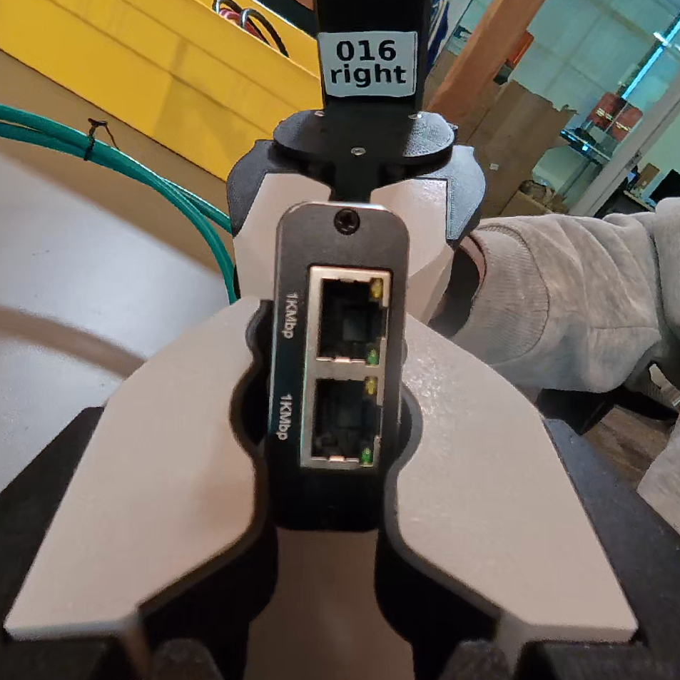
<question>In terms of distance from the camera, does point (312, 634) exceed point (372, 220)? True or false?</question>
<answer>true</answer>
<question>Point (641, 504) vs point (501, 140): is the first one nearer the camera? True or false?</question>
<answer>true</answer>
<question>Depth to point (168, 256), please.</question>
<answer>32.1 cm</answer>
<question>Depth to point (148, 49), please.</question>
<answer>40.1 cm</answer>
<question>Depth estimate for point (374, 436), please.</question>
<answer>9.3 cm</answer>
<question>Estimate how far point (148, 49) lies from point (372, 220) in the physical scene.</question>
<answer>38.3 cm</answer>
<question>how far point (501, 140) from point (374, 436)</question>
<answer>451.3 cm</answer>
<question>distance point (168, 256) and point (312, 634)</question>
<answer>21.5 cm</answer>
